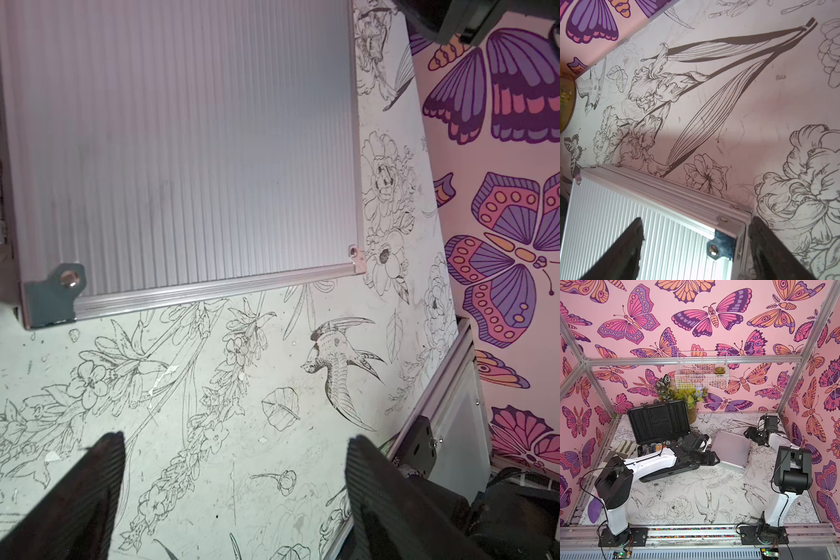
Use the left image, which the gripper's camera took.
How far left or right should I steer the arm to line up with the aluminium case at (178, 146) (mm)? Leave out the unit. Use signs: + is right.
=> -26
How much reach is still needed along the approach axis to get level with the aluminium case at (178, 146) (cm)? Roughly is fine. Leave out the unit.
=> 8
